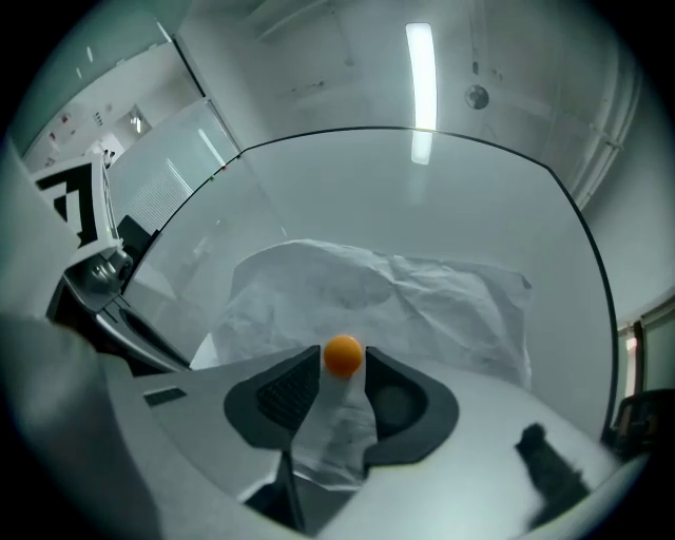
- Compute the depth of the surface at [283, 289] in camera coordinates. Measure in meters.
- The surface at [283, 289] sits about 0.152 m away.
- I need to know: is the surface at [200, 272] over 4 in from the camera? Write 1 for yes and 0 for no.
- 1
